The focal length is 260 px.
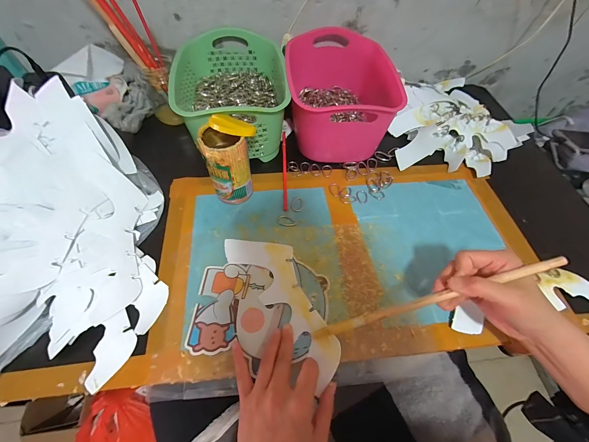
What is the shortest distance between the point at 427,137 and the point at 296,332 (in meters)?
0.44

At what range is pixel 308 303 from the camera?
35.9 cm

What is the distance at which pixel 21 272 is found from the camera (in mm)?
305

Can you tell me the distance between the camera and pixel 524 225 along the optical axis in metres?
0.45

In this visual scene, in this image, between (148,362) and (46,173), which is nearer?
(148,362)

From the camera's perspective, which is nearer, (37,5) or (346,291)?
(346,291)

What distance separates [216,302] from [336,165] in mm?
322

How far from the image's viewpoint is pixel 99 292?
1.087ft

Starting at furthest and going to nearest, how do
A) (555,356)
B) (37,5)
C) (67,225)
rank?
(37,5)
(67,225)
(555,356)

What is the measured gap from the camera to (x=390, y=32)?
0.57 m

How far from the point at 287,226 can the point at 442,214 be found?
270 mm

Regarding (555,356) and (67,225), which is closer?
(555,356)

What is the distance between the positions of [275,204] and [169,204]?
17.7 cm

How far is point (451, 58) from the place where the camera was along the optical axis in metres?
0.64

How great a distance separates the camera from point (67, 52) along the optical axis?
0.54m

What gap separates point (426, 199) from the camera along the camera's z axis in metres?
0.47

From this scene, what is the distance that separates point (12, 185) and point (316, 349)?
17.20 inches

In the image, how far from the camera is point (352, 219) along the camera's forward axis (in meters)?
0.44

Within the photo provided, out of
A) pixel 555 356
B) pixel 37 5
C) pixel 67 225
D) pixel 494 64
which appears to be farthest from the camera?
pixel 494 64

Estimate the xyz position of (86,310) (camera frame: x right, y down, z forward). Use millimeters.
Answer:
(-252, 108, 318)

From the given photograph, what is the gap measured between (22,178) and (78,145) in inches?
2.95

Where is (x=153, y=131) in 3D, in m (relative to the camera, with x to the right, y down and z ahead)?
(-0.305, -0.192, 0.566)

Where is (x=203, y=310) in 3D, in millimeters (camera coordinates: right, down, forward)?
(-121, 118, 348)
